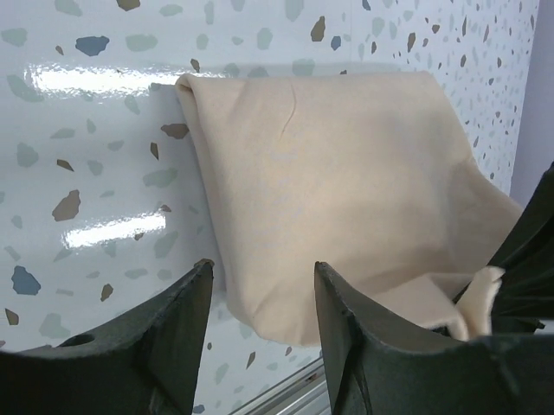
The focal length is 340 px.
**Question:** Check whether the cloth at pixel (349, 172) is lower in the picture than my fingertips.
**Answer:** no

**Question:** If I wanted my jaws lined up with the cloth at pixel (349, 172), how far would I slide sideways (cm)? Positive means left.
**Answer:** -6.4

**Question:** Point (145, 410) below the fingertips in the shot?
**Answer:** yes

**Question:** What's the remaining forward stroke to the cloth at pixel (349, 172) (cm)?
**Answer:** 12.9

